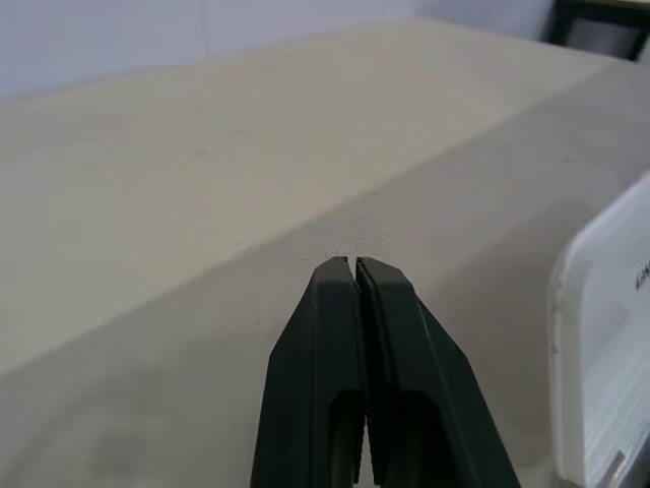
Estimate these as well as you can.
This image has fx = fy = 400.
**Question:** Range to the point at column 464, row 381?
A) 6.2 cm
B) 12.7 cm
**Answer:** A

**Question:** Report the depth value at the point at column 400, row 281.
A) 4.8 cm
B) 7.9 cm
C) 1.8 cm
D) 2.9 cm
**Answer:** B

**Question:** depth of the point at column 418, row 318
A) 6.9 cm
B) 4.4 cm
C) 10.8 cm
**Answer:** A

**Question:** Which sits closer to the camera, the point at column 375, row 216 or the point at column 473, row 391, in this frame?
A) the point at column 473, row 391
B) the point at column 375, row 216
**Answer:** A

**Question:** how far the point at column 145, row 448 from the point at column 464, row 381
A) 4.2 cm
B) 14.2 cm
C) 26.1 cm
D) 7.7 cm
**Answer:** B

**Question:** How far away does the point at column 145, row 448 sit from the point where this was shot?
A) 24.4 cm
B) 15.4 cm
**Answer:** B

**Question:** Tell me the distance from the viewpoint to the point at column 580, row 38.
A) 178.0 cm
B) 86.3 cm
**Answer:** B

